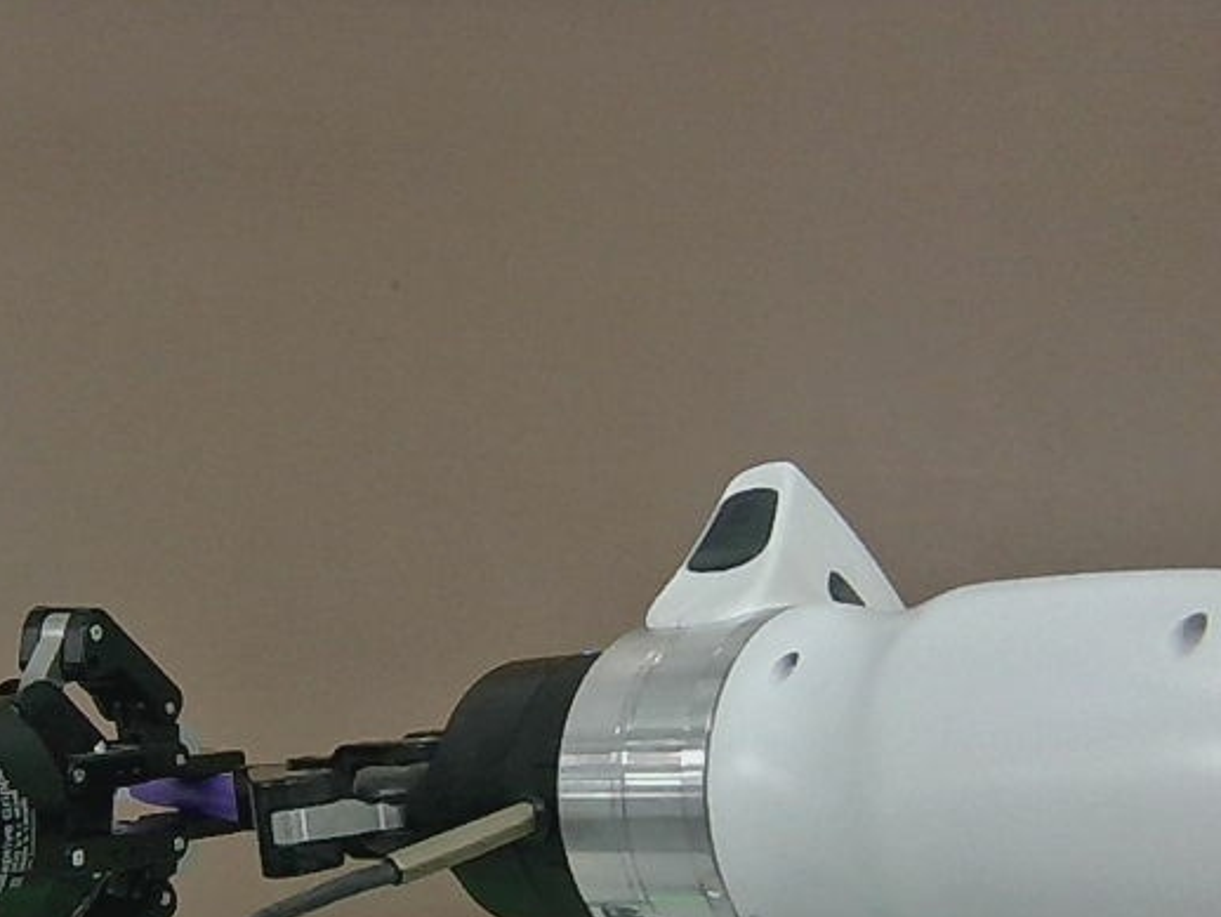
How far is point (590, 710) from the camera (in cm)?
38.9
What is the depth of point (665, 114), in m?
0.927
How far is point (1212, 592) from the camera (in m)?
0.296
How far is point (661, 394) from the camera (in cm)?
89.9
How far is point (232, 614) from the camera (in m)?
0.882
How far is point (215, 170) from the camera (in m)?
0.922
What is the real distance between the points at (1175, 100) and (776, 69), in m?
0.231
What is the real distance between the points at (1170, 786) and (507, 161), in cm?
70.5
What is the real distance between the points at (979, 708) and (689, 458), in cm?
59.4
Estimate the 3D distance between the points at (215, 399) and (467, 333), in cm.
14.6
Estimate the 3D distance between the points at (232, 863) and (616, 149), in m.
0.458
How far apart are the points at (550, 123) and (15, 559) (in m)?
0.391
